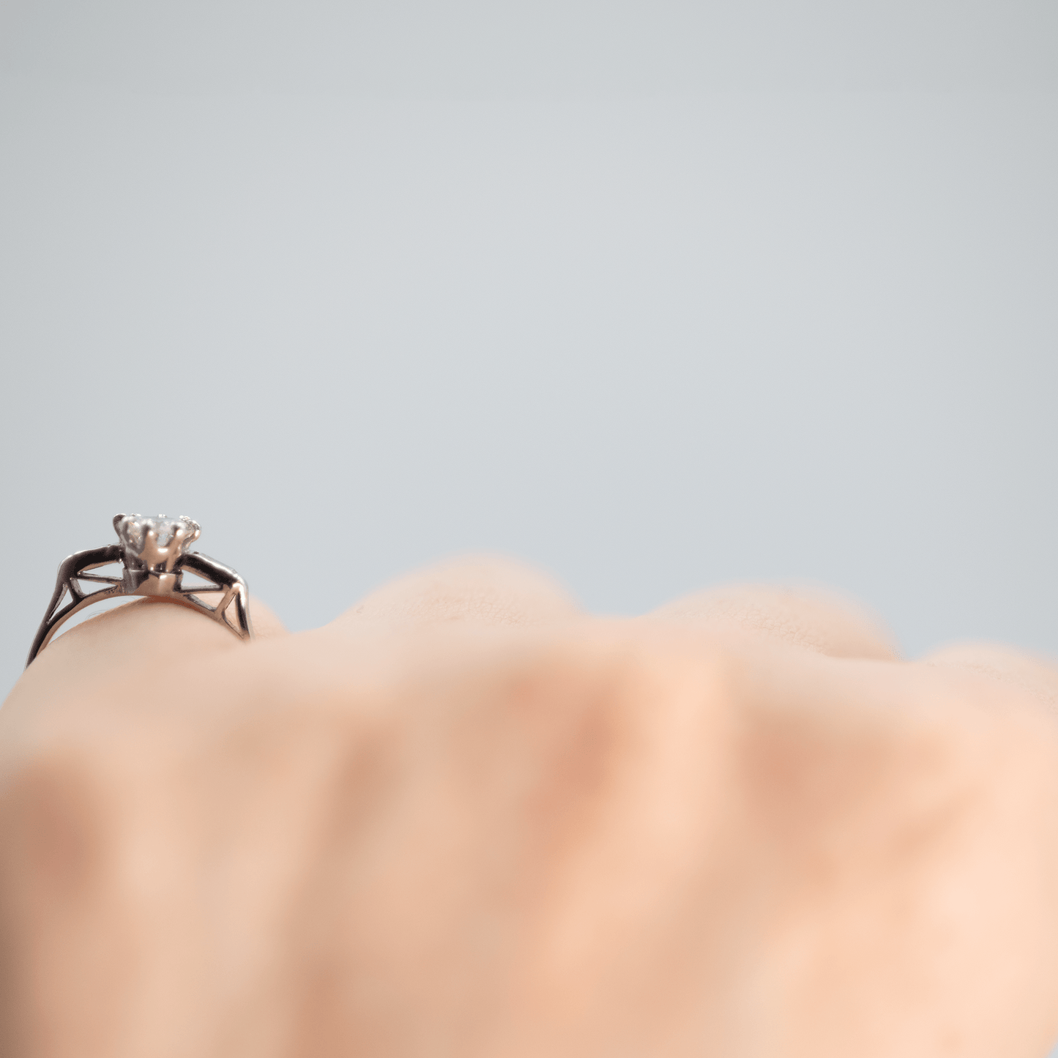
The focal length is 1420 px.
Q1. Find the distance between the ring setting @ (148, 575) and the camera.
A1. Its depth is about 11.3 cm.

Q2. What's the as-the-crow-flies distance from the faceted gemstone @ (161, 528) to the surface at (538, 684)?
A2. Estimated: 3.3 cm.

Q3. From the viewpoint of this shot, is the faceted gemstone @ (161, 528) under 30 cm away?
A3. Yes

